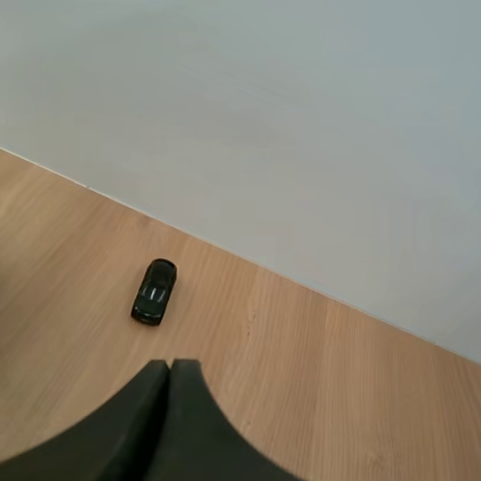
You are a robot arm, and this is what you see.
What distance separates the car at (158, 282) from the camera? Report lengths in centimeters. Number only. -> 38.6
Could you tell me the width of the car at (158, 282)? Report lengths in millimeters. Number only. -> 25
